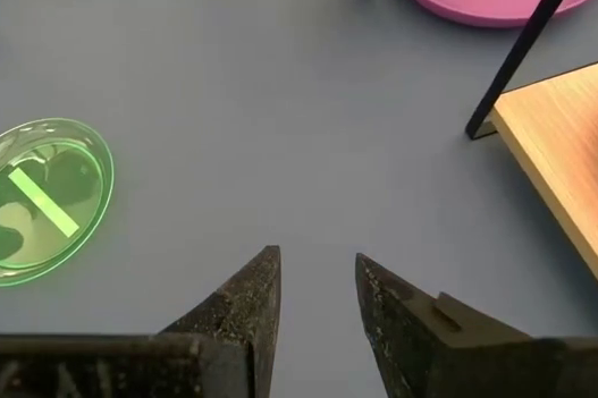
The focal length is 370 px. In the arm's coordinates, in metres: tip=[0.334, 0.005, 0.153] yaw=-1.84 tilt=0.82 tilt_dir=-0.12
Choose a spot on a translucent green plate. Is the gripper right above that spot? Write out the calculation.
Translucent green plate: pixel (30, 192)
Going straight down, the gripper lands at: (329, 324)
Error right in the picture ≈ -0.261 m
Error up in the picture ≈ 0.116 m
Picture right, in the arm's axes = (cos(yaw), sin(yaw)) = (cos(-1.84), sin(-1.84)) = (-0.266, -0.964)
Picture up, in the arm's axes = (-sin(yaw), cos(yaw)) = (0.964, -0.266)
Move = error right × picture right + error up × picture up = -0.261 × (-0.266, -0.964) + 0.116 × (0.964, -0.266) = (0.181, 0.221) m
New position = tip + move = (0.334, 0.005) + (0.181, 0.221) = (0.515, 0.226) m
Distance to move = √(0.181² + 0.221²) = 0.286 m
Lined up (within 0.02 m)? 0.286 ≥ 0.02, so no
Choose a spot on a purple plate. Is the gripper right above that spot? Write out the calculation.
Purple plate: pixel (496, 8)
Going straight down, the gripper lands at: (329, 324)
Error right in the picture ≈ 0.173 m
Error up in the picture ≈ 0.277 m
Picture right, in the arm's axes = (cos(yaw), sin(yaw)) = (cos(-1.84), sin(-1.84)) = (-0.266, -0.964)
Picture up, in the arm's axes = (-sin(yaw), cos(yaw)) = (0.964, -0.266)
Move = error right × picture right + error up × picture up = 0.173 × (-0.266, -0.964) + 0.277 × (0.964, -0.266) = (0.221, -0.240) m
New position = tip + move = (0.334, 0.005) + (0.221, -0.240) = (0.555, -0.235) m
Distance to move = √(0.221² + (-0.240)²) = 0.326 m
Lined up (within 0.02 m)? 0.326 ≥ 0.02, so no
